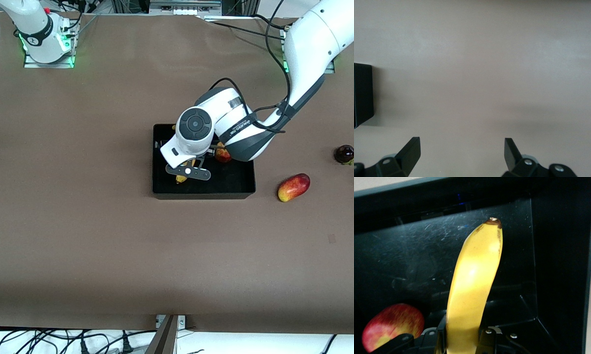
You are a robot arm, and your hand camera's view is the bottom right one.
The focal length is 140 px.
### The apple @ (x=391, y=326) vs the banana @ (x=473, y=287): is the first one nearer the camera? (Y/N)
N

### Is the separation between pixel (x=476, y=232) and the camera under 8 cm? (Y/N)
N

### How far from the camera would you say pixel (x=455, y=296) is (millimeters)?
122 mm

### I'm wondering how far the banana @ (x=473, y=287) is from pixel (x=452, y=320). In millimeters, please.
36 mm

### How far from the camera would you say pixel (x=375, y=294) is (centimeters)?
23.8 cm

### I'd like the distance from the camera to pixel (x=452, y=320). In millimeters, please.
125 mm

